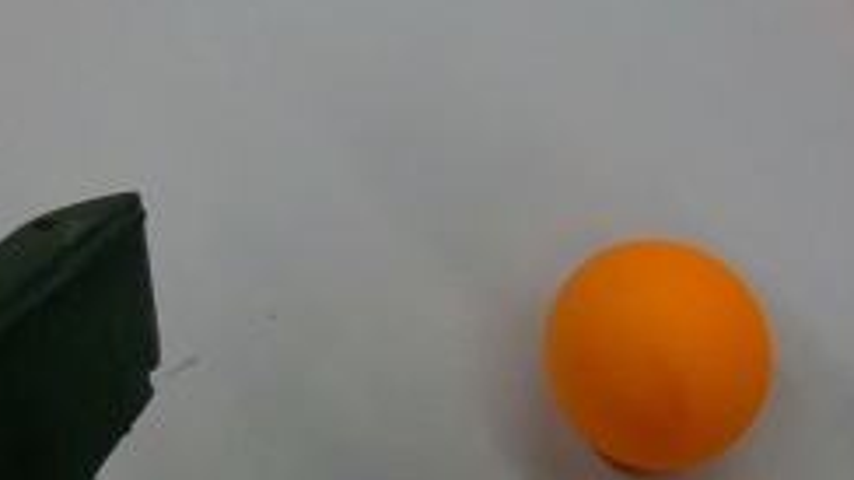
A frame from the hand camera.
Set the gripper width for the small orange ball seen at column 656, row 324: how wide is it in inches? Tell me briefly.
1.5 inches or so.
